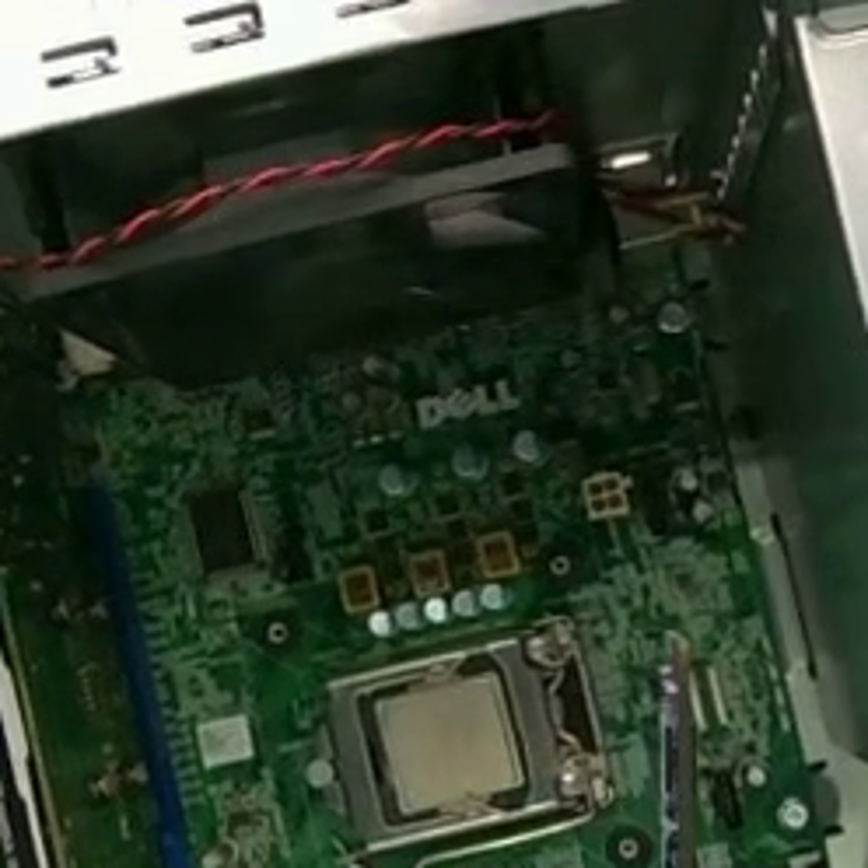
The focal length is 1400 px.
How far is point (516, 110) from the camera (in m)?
0.222
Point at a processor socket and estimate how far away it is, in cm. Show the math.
Pixel: (467, 747)
Endpoints: (343, 789), (596, 719)
Size in the image = √((596 - 343)² + (789 - 719)²) = 263 px
Physical size ≈ 6.7 cm
Depth = focal length · physical size / size in the image = 1400 · 6.7 / 263 = 35.7 cm
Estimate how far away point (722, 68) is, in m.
0.259
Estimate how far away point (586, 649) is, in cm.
35.8
